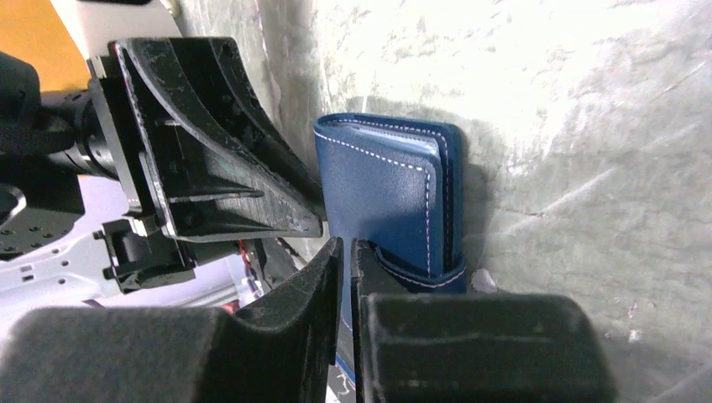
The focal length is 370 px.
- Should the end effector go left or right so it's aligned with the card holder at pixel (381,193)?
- Right.
